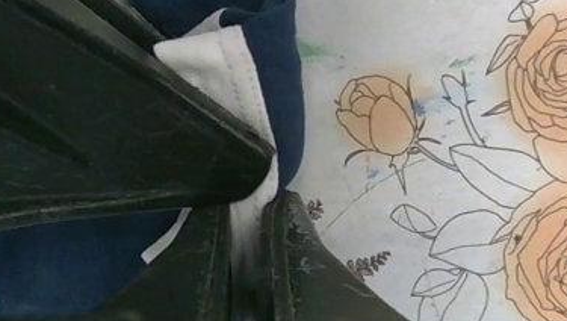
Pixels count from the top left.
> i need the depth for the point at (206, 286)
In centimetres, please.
I'd estimate 8.8 cm.
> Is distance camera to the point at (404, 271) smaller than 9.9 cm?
No
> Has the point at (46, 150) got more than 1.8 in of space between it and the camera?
Yes
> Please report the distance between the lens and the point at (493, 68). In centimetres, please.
Looks like 13.5 cm.
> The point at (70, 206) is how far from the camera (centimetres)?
Maybe 11.7 cm.
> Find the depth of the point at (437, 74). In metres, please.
It's about 0.138 m away.
